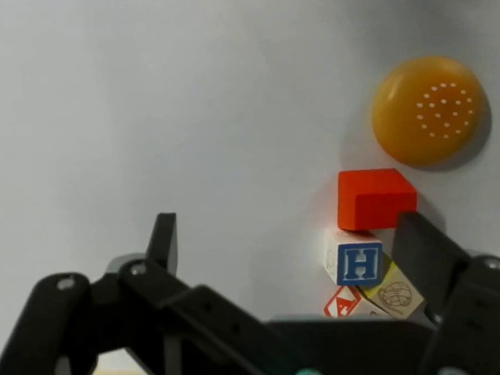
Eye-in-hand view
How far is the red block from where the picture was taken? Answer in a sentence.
The red block sits about 246 mm away.
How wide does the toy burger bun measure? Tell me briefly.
Maybe 67 mm.
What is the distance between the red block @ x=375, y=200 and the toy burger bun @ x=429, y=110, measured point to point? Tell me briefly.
Estimated: 64 mm.
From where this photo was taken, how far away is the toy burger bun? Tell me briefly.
249 mm or so.
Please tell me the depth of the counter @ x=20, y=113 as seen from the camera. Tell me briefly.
Estimated at 266 mm.
